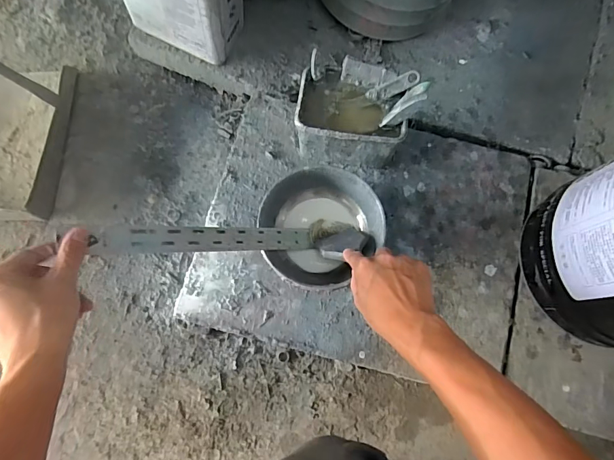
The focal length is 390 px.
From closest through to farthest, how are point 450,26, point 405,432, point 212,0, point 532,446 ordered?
point 532,446
point 212,0
point 405,432
point 450,26

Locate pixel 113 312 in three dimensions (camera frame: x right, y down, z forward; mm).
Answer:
(-307, 131, 633)

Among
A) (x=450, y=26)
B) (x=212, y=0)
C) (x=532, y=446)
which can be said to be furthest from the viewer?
(x=450, y=26)

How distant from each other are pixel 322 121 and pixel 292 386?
16.08 inches

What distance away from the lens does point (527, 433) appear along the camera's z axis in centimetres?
28.4

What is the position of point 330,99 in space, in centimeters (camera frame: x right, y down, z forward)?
(3.4, -18.5, 55.2)

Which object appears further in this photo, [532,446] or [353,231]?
[353,231]

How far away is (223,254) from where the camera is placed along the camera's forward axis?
59.4 centimetres

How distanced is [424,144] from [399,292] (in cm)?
33.2

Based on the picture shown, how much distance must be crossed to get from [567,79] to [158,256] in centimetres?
76.5

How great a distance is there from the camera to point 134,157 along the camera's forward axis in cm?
69.1

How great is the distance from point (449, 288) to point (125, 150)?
0.588 meters

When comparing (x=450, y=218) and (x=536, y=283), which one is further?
(x=450, y=218)

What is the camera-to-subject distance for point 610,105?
646 mm

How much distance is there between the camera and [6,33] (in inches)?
26.94

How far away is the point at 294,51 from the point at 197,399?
23.73 inches

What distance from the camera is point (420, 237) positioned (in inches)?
23.74

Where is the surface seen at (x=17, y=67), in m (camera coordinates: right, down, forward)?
(-0.501, -0.282, 0.697)

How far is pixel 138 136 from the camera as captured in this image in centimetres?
69.9

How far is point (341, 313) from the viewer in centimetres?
57.6

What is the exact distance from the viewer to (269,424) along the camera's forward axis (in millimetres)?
609

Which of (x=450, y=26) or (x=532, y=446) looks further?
(x=450, y=26)

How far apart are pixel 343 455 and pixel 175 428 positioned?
38.5cm
